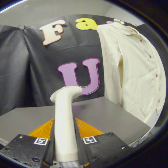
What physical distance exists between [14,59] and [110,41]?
0.607 m

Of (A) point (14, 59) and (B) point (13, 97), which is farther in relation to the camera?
(A) point (14, 59)

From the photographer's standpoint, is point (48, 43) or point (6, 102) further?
point (48, 43)

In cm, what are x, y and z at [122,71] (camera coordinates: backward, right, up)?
(-22.3, 12.7, 4.5)

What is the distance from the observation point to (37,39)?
0.488 metres

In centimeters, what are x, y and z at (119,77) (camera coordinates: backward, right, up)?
(-22.5, 11.4, 2.3)

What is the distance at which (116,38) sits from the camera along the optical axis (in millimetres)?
221

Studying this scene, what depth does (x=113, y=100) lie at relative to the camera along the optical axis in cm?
28.7

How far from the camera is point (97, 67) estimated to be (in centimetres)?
53.1

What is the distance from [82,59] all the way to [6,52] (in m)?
0.595

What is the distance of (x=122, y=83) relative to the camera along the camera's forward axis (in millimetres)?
230

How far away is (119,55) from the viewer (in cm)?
21.1

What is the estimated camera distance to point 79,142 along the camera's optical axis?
2.43 inches

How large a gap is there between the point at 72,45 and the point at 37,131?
61.8cm

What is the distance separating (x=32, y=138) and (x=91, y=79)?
517 millimetres

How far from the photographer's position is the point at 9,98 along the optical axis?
0.287m

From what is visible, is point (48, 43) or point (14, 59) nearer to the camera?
point (14, 59)
